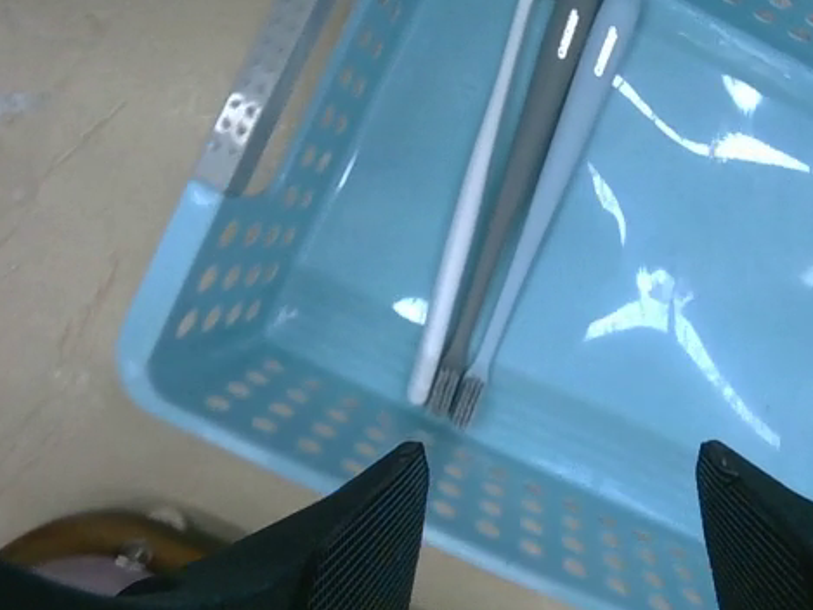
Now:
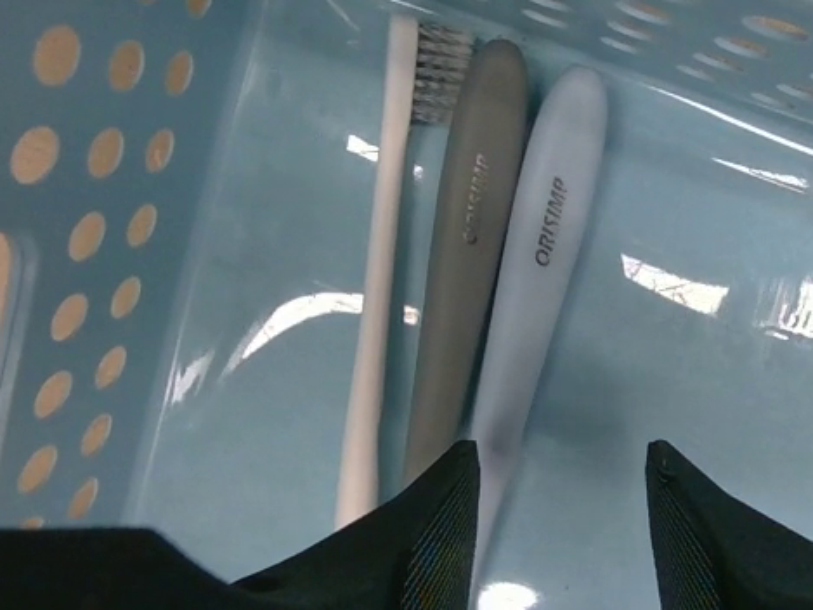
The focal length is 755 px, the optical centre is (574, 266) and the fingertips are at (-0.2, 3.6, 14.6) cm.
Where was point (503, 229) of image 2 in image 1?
[579, 53]
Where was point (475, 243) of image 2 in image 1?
[562, 58]
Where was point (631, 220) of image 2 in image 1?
[645, 65]
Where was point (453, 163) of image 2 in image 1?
[556, 14]
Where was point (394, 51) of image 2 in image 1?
out of view
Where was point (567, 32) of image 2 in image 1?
out of view
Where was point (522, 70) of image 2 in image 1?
out of view
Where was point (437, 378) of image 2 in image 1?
[529, 135]
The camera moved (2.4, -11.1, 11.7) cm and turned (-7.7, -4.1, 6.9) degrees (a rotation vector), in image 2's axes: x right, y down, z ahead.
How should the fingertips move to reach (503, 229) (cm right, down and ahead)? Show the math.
In image 1: (579, 53)
Lens distortion: small
Without the rotation = (579, 53) rotated by (7.7, 4.1, -6.9) degrees = (601, -64)
Shift in y = -64 - 229 = -293 px
Pixels from centre = -64 - 266 = -330 px
Depth = (focal length * move down - pixels from centre * move ahead) / shift = (755 * (-11.1) - (-330) * 11.7) / (-293) = (-8380.5 - (-3861)) / (-293) = -4519.5 / (-293) = 15.4 cm
Right of the camera = (x - centre x) * depth / focal length = (503 - 574) * 15.4 / 755 = -1.4 cm
Down from the camera = (y - centre y) * depth / focal length = (229 - 266) * 15.4 / 755 = -0.8 cm
Offset = (right, down, depth) - fingertips = (-1.4, -0.8, 15.4) - (-0.2, 3.6, 14.6) = (-1.2, -4.4, 0.8) cm
Between the fingers? no
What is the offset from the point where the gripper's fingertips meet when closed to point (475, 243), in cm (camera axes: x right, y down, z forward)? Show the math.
In image 1: (562, 58)
Lens distortion: small
Without the rotation = (562, 58) rotated by (7.7, 4.1, -6.9) degrees = (584, -56)
Shift in y = -56 - 243 = -299 px
Pixels from centre = -56 - 266 = -322 px
Depth = (focal length * move down - pixels from centre * move ahead) / shift = (755 * (-11.1) - (-322) * 11.7) / (-299) = (-8380.5 - (-3767.4)) / (-299) = -4613.1 / (-299) = 15.4 cm
Right of the camera = (x - centre x) * depth / focal length = (475 - 574) * 15.4 / 755 = -2.0 cm
Down from the camera = (y - centre y) * depth / focal length = (243 - 266) * 15.4 / 755 = -0.5 cm
Offset = (right, down, depth) - fingertips = (-2.0, -0.5, 15.4) - (-0.2, 3.6, 14.6) = (-1.8, -4.1, 0.8) cm
Between the fingers? no
